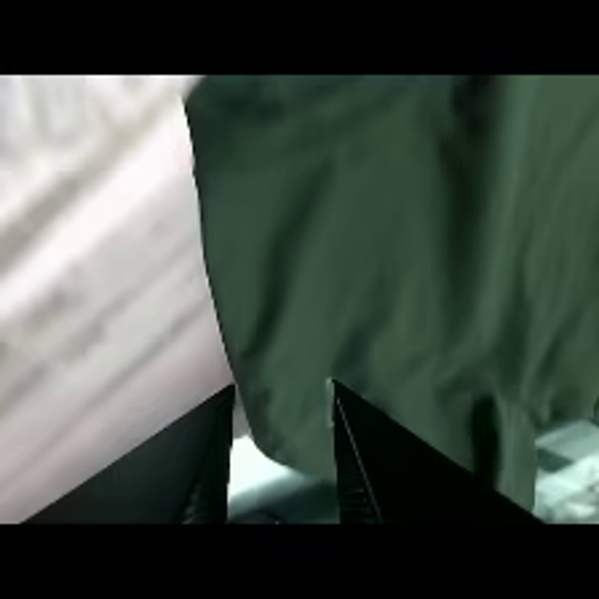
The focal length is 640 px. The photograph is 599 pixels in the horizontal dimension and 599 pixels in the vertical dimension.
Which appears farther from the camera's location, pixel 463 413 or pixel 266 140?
pixel 463 413

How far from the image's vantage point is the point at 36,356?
11.06 inches

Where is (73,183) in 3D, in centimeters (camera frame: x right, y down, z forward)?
(-8.3, -5.2, 26.1)

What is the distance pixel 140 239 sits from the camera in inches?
11.15

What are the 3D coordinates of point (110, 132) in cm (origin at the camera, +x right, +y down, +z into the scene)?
(-6.8, -7.2, 26.1)

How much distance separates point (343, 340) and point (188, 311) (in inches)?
3.55

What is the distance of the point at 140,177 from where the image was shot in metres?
0.27

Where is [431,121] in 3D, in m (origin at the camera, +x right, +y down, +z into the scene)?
(0.077, -0.096, 0.325)

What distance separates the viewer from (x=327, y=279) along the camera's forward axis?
32.9cm

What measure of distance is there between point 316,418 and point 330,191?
0.421 feet

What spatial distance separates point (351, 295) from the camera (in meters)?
0.34

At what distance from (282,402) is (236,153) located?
135mm

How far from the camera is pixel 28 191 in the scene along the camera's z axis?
254 millimetres

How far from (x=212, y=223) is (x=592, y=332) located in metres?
0.28

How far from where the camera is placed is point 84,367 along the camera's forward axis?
0.29 metres

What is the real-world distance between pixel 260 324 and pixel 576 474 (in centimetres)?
34.0

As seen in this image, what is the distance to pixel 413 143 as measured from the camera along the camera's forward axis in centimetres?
32.7

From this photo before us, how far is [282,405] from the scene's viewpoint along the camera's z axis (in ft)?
1.14

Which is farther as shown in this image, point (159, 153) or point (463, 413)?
point (463, 413)

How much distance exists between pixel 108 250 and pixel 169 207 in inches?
1.29
